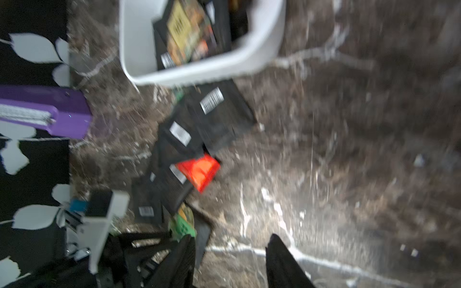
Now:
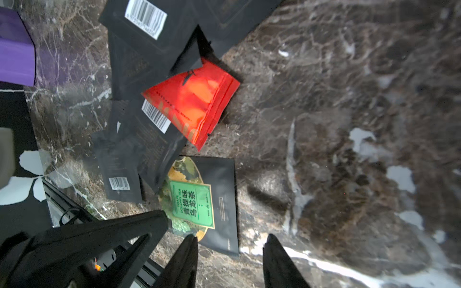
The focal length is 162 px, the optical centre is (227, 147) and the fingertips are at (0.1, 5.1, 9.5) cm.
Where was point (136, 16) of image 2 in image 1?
[177, 134]
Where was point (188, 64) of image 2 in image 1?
[198, 156]
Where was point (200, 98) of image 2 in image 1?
[202, 169]
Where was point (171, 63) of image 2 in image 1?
[190, 155]
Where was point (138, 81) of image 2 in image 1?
[173, 159]
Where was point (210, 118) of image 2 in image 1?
[207, 178]
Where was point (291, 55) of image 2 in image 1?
[240, 157]
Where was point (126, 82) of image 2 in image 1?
[166, 158]
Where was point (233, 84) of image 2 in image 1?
[217, 165]
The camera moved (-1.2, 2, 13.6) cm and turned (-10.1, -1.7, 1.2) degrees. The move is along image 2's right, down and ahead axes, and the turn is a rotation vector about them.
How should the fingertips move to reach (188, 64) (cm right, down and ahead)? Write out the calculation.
Same point in image 1: (198, 156)
Lens distortion: small, but non-square pixels can throw off triangulation
Estimated depth: about 10.3 cm
Right of the camera: about -2.5 cm
Down from the camera: about -4.9 cm
From the fingertips = (right, down, depth) - fingertips = (-2.5, -4.9, 10.3) - (0.1, 5.1, 9.5) = (-2.6, -10.0, 0.8) cm
If I closed now, would that point be between the fingertips? no
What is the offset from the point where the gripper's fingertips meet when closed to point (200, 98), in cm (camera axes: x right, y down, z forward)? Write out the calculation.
Same point in image 1: (202, 169)
Lens distortion: small, but non-square pixels can throw off triangulation
Estimated depth: about 11.1 cm
Right of the camera: about -1.9 cm
Down from the camera: about -3.1 cm
From the fingertips = (right, down, depth) - fingertips = (-1.9, -3.1, 11.1) - (0.1, 5.1, 9.5) = (-2.0, -8.2, 1.6) cm
If I closed now, would that point be between the fingertips? no
